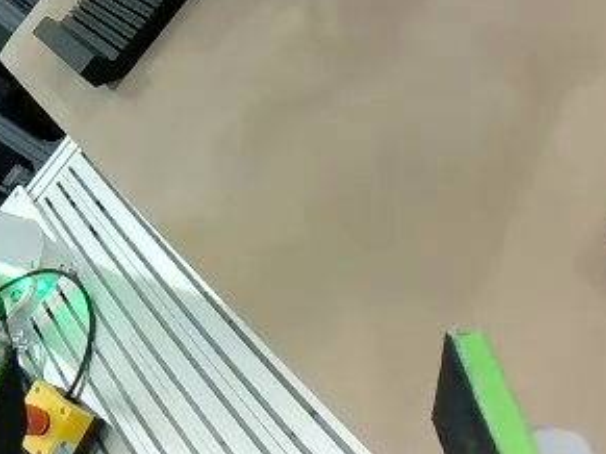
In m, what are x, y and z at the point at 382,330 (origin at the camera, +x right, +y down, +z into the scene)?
(0.057, 0.073, 0.527)

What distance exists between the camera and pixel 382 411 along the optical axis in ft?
1.643

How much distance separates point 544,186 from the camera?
50.4cm

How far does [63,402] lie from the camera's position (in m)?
0.806

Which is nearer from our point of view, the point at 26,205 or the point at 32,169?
the point at 26,205

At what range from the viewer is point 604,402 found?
42.2cm

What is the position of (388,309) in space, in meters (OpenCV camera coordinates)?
(0.061, 0.059, 0.531)

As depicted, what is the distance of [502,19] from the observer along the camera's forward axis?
57.8cm

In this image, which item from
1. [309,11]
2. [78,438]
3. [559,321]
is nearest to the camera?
[559,321]

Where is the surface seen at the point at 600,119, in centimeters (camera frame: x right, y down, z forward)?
(21.1, -7.0, 49.7)

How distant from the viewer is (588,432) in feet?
1.377

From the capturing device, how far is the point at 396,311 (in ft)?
1.727

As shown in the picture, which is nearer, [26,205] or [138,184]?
[138,184]

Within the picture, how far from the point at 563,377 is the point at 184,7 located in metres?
0.592

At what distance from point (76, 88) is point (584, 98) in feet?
2.007

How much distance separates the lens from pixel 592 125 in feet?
1.641

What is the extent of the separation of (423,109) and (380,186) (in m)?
0.071

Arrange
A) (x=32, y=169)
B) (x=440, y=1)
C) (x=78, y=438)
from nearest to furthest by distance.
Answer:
(x=440, y=1) < (x=78, y=438) < (x=32, y=169)

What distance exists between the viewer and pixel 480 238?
1.691ft

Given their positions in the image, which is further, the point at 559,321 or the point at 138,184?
the point at 138,184

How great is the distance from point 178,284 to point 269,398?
0.200m

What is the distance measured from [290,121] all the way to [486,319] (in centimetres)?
26.7

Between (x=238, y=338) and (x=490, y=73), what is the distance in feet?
1.268
